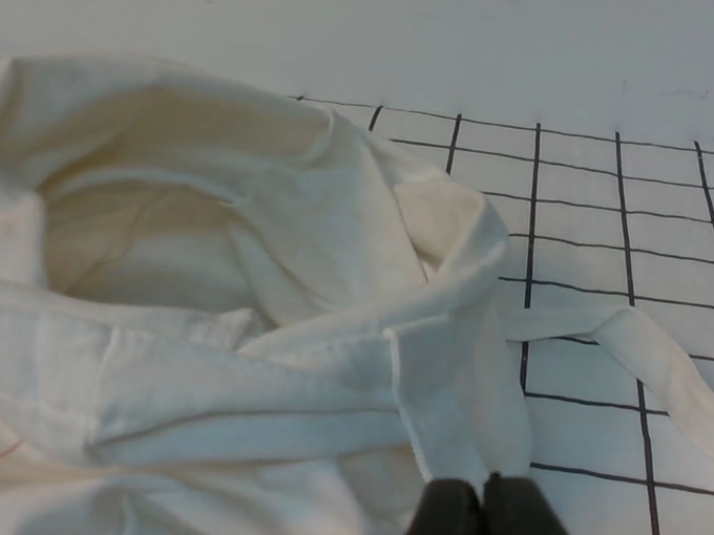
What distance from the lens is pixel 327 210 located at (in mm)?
413

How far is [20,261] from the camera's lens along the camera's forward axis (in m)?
0.267

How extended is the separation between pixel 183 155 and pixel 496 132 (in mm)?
254

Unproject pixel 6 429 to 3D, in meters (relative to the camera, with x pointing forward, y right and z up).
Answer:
(0.275, -0.098, -0.046)

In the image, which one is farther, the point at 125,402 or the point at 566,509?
the point at 566,509

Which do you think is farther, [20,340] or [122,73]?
[122,73]

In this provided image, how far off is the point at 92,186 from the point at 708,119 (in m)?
0.392

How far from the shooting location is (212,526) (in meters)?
0.275

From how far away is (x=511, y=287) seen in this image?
0.451 meters

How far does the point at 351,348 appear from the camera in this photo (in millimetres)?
264

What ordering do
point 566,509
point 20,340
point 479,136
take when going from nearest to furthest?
1. point 20,340
2. point 566,509
3. point 479,136

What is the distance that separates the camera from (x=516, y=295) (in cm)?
44.7

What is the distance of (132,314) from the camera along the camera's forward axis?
25.3cm

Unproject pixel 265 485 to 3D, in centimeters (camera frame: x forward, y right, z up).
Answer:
(28.1, -2.7, -6.4)

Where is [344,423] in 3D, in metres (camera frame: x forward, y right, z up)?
(0.271, -0.003, -0.044)

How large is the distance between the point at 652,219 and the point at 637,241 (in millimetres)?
29

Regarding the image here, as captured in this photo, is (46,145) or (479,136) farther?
(479,136)

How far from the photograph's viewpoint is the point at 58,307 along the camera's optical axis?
248 millimetres

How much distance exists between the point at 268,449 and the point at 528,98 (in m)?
0.378

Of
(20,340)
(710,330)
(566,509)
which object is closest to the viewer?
(20,340)

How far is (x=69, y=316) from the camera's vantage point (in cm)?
24.6

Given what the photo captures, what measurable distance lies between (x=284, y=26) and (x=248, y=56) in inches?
1.27

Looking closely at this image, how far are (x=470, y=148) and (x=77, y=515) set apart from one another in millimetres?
366
